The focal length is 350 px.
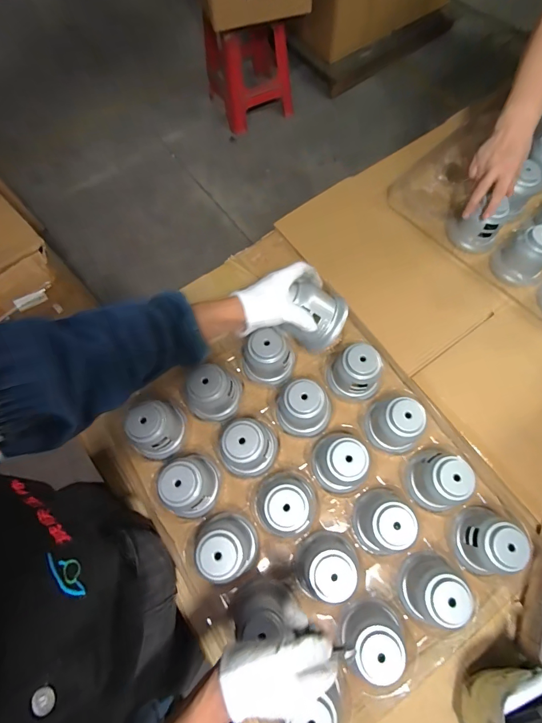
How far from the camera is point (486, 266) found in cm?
65.4

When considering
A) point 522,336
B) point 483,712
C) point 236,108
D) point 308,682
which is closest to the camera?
point 308,682

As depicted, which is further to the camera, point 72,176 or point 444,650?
point 72,176

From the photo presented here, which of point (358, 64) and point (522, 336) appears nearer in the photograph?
point (522, 336)

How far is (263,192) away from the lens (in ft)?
6.023

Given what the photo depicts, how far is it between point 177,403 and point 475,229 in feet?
2.012

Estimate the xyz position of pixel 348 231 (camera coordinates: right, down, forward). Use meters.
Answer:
(0.167, -0.272, 0.738)

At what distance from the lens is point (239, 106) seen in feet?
6.240

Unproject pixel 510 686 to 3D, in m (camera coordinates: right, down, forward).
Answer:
(0.280, 0.380, 0.372)

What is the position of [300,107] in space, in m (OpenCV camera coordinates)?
(0.169, -1.357, 1.929)

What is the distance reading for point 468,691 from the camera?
0.411 metres

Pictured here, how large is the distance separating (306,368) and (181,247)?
1.325 m

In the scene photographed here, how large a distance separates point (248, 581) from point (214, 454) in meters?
0.189

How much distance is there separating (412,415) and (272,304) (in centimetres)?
25.7

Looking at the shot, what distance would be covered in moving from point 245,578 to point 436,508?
11.89 inches

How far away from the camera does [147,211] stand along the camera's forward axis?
5.898 feet

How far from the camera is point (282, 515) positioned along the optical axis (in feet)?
1.488

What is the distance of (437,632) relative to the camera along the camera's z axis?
0.445 metres

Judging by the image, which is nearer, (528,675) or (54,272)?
(528,675)

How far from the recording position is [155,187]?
183.0 cm

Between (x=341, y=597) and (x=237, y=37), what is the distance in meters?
2.101

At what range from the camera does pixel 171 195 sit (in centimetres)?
178.8

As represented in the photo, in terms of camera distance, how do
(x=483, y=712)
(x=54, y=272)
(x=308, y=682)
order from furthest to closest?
(x=54, y=272)
(x=483, y=712)
(x=308, y=682)
